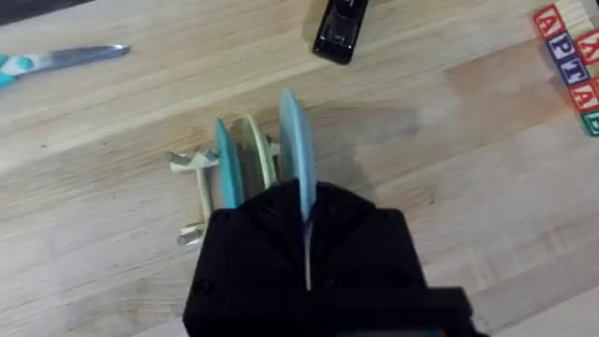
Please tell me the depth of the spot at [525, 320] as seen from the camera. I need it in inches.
13.9
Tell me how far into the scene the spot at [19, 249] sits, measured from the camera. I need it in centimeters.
30.7
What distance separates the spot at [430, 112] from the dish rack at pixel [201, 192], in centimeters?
24.9
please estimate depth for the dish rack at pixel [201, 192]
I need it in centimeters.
32.1
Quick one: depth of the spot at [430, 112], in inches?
14.3
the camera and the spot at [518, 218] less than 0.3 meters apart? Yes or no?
no
